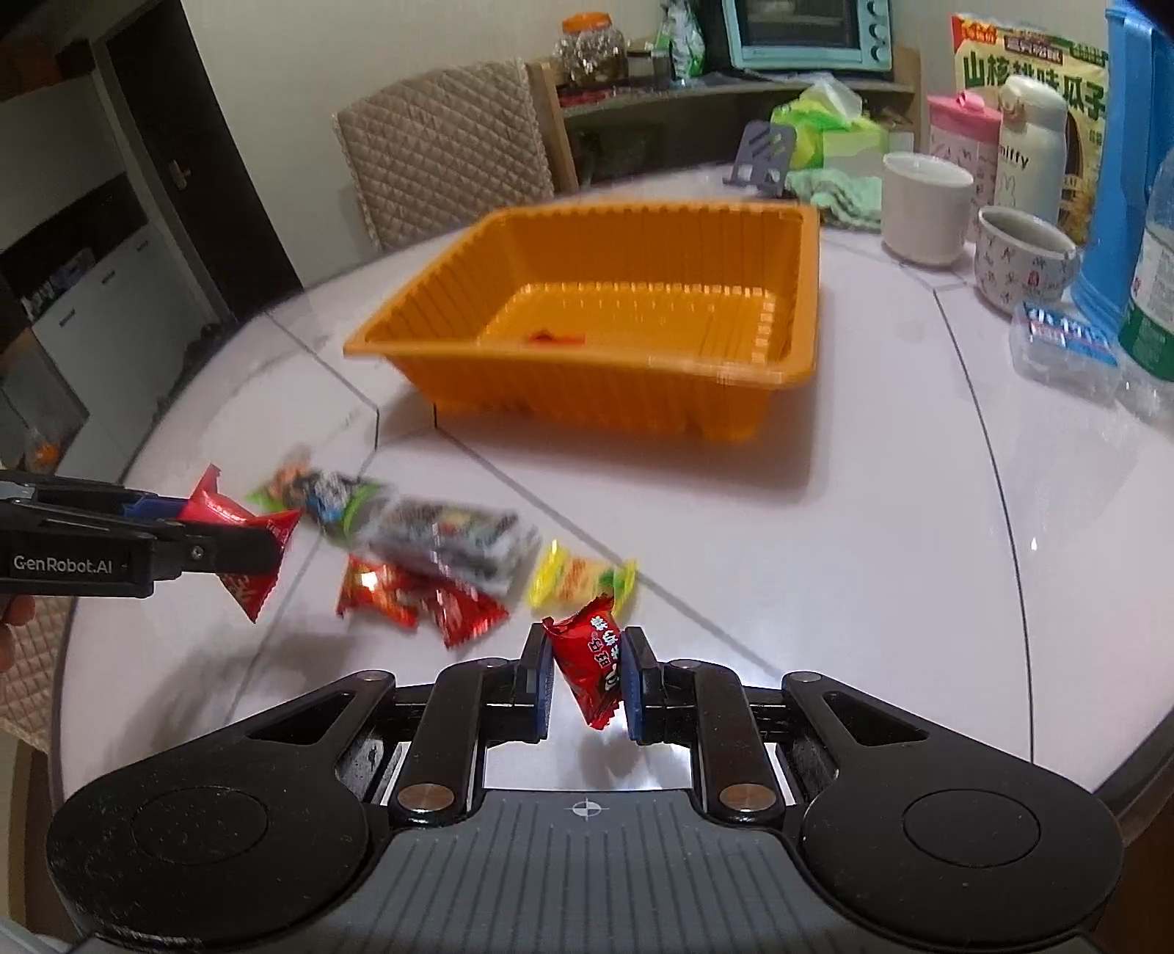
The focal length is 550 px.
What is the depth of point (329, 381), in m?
0.429
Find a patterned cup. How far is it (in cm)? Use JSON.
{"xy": [1025, 260], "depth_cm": 26.9}
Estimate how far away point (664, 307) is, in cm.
39.0
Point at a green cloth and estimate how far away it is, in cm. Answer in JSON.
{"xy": [845, 200], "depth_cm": 42.4}
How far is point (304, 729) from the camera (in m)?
0.073
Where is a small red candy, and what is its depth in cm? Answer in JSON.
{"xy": [585, 641], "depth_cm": 13.4}
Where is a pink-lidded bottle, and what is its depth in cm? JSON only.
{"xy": [963, 127], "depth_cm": 32.2}
